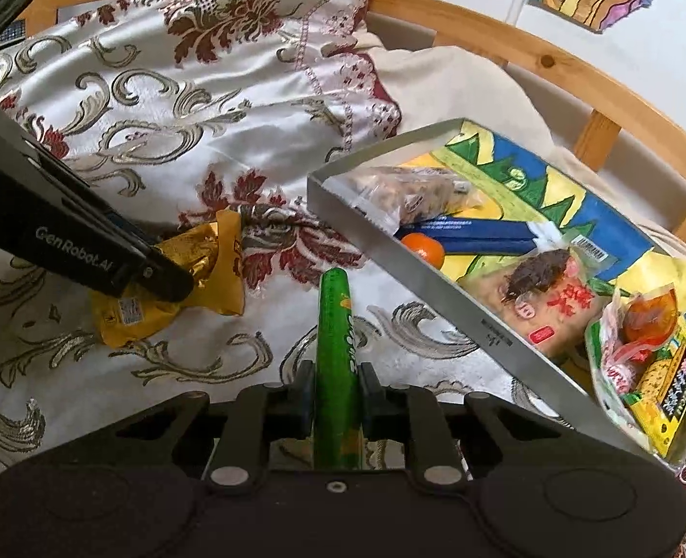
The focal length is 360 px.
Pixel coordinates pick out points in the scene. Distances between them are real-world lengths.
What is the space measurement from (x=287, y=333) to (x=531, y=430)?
0.158m

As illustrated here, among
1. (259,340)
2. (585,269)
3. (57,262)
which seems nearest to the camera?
(57,262)

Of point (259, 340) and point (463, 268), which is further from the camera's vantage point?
point (463, 268)

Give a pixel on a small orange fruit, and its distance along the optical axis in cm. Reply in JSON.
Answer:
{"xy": [423, 249], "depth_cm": 23.8}

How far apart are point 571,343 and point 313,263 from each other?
18.5cm

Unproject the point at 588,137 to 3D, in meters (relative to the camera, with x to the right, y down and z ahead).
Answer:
(0.326, -0.189, 0.375)

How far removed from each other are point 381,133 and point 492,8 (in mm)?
343

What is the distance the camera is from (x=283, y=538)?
0.041 m

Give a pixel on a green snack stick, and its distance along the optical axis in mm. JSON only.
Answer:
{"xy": [334, 338], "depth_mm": 150}

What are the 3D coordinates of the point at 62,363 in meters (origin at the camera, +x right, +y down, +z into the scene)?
(-0.143, 0.043, 0.142)

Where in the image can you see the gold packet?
(200,285)

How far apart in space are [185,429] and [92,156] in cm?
27.5

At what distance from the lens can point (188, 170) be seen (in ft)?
0.801

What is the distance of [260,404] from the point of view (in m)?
0.082

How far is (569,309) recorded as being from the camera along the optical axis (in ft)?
0.710

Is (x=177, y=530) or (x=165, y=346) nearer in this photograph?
(x=177, y=530)

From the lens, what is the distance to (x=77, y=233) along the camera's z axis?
83 millimetres

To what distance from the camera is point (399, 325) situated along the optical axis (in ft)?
0.758

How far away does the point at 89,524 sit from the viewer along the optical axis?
3.5 centimetres

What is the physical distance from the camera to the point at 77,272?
0.088 meters
